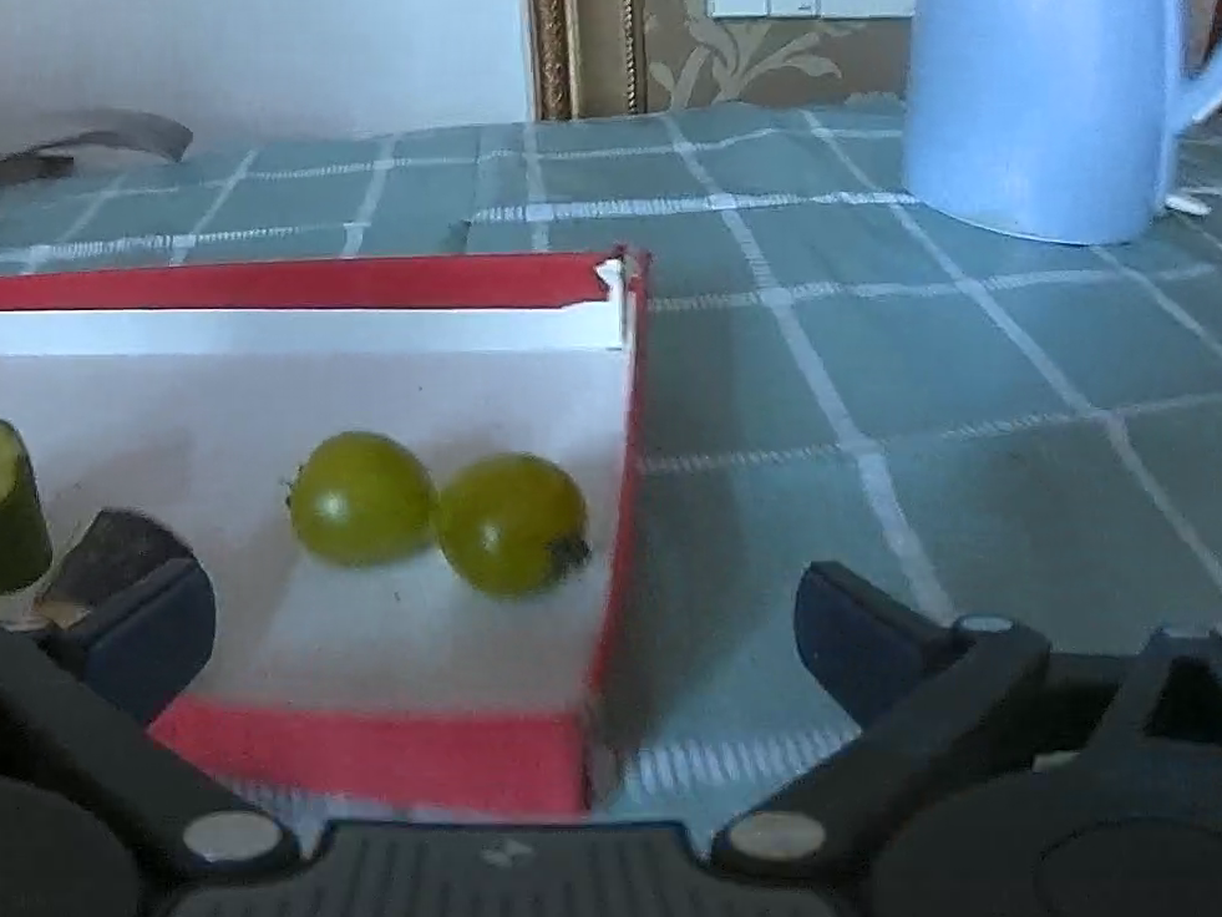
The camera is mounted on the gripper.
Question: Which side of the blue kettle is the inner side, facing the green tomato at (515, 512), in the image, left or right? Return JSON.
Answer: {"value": "left"}

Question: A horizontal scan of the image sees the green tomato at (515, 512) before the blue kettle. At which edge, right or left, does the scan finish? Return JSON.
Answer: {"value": "right"}

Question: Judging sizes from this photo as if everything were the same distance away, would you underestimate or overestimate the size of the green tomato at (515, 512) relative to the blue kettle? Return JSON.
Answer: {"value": "overestimate"}

